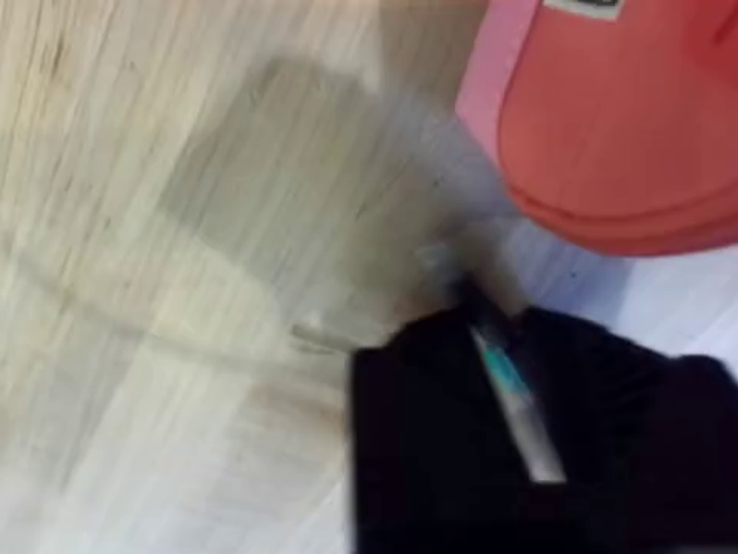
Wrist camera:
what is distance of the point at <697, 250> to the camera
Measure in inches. I'd say 4.3 inches.
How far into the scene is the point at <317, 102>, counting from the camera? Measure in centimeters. Depth: 16.7 centimeters.
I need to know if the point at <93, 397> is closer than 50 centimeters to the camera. yes
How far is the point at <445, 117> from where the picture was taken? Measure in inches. 6.7 inches, roughly.
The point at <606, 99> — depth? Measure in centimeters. I'd estimate 11.7 centimeters.
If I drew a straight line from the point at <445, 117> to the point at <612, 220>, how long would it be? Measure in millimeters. Around 69 millimeters, point to point.
